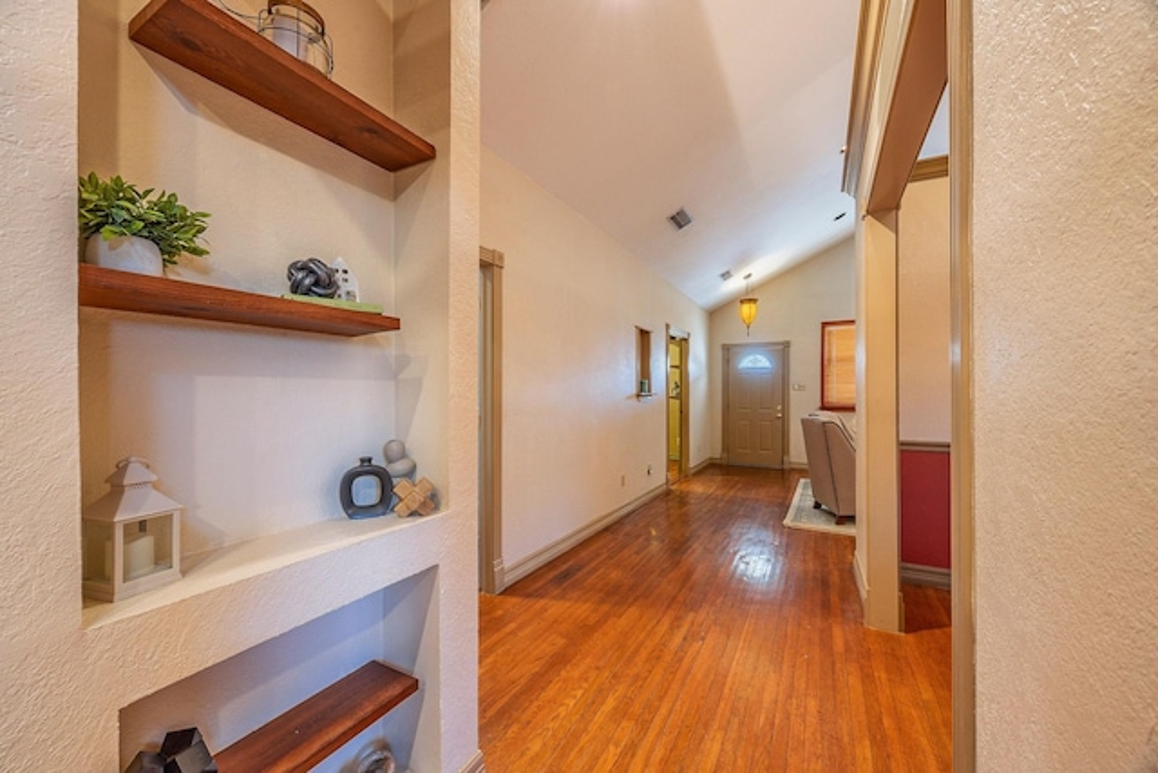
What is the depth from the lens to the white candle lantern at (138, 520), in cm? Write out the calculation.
Edge pixels: (130, 456), (130, 597)
True span across the line of sight ≈ 26.3 cm
Apparent span = 597 - 456 = 141 px
Focal length ≈ 470 px
Distance = focal length · true span / apparent span = 470 · 26.3 / 141 = 87.7 cm
